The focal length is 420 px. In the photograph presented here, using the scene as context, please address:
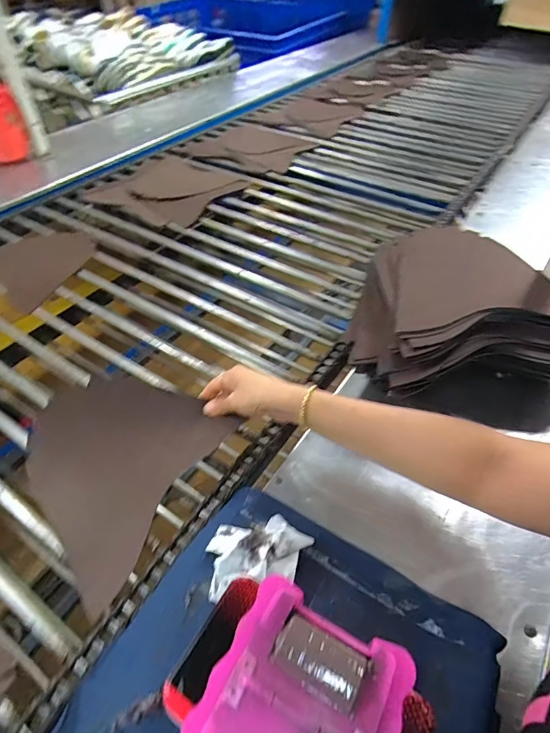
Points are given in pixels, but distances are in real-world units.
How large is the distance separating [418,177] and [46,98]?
1344 millimetres

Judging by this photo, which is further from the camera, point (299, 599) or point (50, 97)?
point (50, 97)

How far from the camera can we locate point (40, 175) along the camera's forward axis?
1.201m

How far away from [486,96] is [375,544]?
65.77 inches

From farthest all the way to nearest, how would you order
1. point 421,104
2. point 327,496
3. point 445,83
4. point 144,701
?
point 445,83 > point 421,104 > point 327,496 > point 144,701

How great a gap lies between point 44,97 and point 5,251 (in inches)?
40.52

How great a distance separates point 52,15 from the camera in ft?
5.750

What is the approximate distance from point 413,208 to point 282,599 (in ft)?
2.983

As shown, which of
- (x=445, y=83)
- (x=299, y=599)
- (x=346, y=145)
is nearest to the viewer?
(x=299, y=599)

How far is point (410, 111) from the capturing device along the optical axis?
4.762ft

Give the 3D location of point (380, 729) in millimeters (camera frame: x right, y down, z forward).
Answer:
(59, 205, 238)

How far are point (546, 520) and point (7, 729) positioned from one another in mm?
467

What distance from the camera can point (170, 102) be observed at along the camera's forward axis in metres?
1.425

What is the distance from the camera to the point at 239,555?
0.381m

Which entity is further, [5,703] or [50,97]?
[50,97]

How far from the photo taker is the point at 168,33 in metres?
1.660

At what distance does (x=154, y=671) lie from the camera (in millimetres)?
354

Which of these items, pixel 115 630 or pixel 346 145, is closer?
pixel 115 630

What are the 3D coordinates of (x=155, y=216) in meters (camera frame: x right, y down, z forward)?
(-0.265, -0.333, 0.936)

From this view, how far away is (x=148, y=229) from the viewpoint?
2.976ft

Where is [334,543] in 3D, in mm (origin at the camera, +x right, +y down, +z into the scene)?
(62, 183, 436)

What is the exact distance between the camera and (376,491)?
48.8cm

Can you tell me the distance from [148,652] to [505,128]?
1.580 metres
